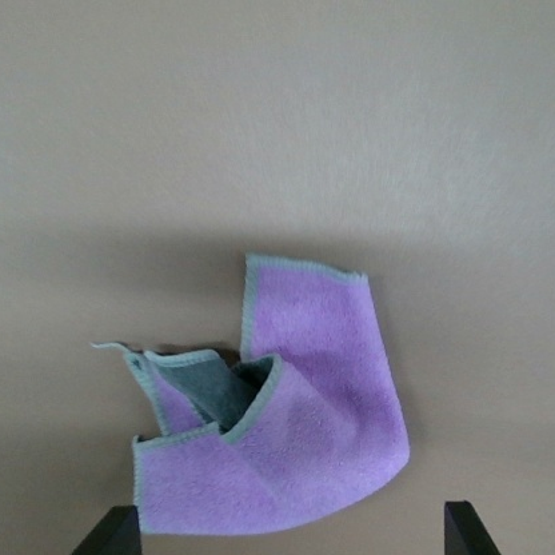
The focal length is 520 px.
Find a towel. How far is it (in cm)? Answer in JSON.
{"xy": [279, 439], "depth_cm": 26.6}
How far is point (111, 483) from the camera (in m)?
0.301
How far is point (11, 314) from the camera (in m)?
0.280
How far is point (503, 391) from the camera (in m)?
0.286
